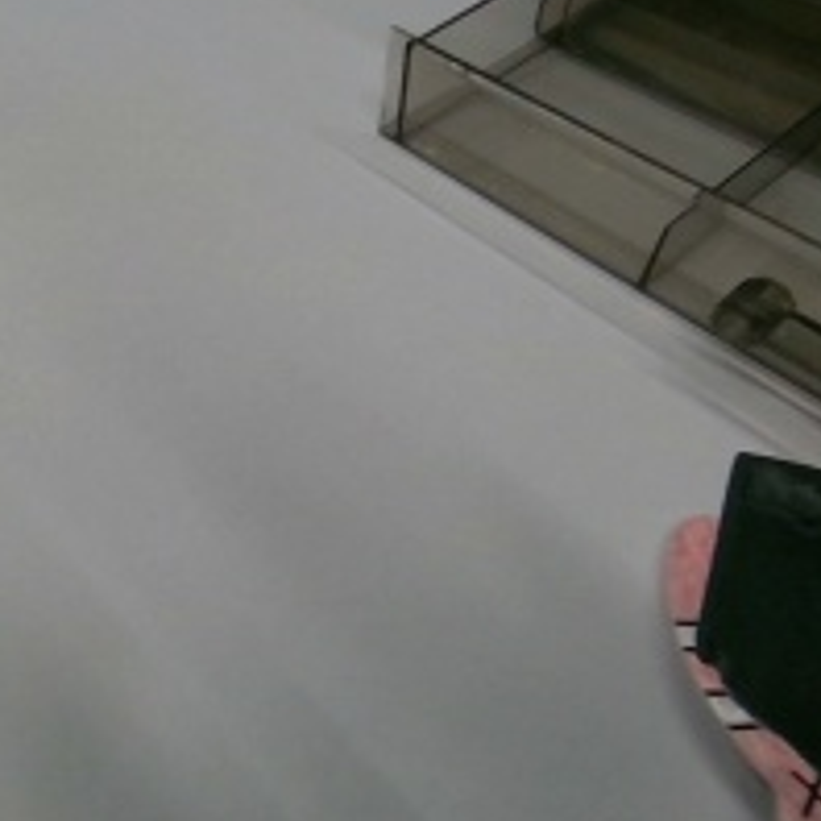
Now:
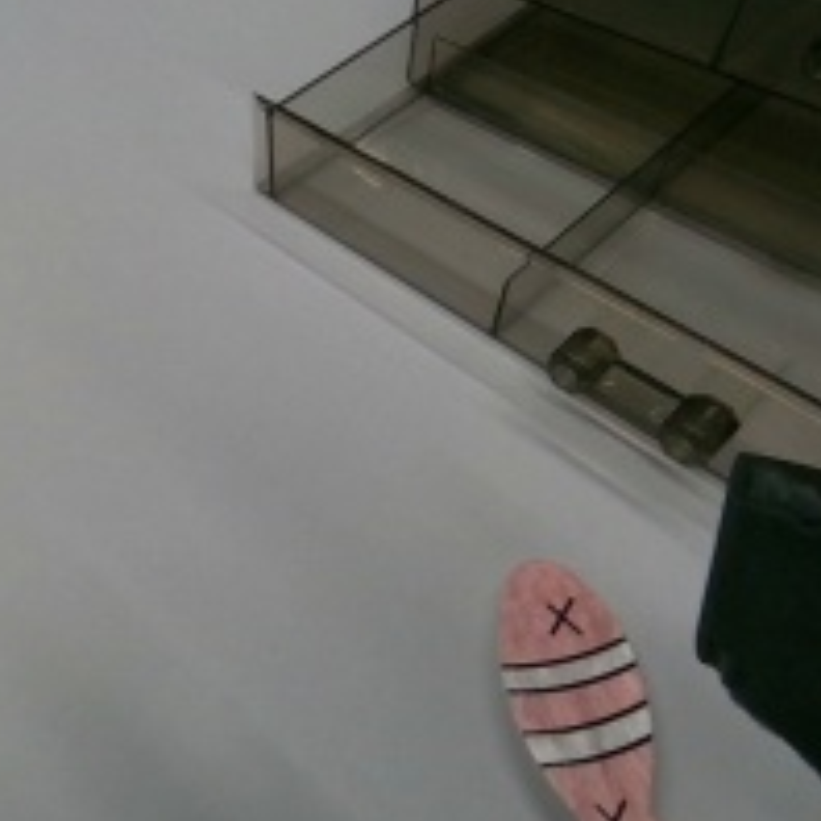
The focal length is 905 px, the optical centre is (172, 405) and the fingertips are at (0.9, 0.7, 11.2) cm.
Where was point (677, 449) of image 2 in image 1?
out of view
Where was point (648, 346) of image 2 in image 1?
out of view
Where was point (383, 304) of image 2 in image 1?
[520, 254]
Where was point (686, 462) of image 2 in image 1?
out of view
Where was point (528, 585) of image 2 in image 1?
[696, 541]
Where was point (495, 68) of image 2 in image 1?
[637, 17]
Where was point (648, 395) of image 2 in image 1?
out of view
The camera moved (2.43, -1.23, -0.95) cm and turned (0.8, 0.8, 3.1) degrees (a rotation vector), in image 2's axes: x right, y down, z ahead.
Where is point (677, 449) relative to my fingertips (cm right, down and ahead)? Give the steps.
Same point in image 1: out of view, so can't triangulate
Estimated depth: about 17.0 cm
Right of the camera = (x - centre x) * depth / focal length = (677 - 172) * 17.0 / 905 = 9.5 cm
Down from the camera = (y - centre y) * depth / focal length = (449 - 405) * 17.0 / 905 = 0.8 cm
Offset = (right, down, depth) - fingertips = (9.5, 0.8, 17.0) - (0.9, 0.7, 11.2) = (8.6, 0.1, 5.8) cm
Would closing now pinch that exact spot? no
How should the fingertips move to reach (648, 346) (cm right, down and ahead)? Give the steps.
Same point in image 1: out of view, so can't triangulate
Estimated depth: about 17.4 cm
Right of the camera = (x - centre x) * depth / focal length = (648 - 172) * 17.4 / 905 = 9.2 cm
Down from the camera = (y - centre y) * depth / focal length = (346 - 405) * 17.4 / 905 = -1.1 cm
Offset = (right, down, depth) - fingertips = (9.2, -1.1, 17.4) - (0.9, 0.7, 11.2) = (8.3, -1.8, 6.2) cm
Would closing now pinch that exact spot? no
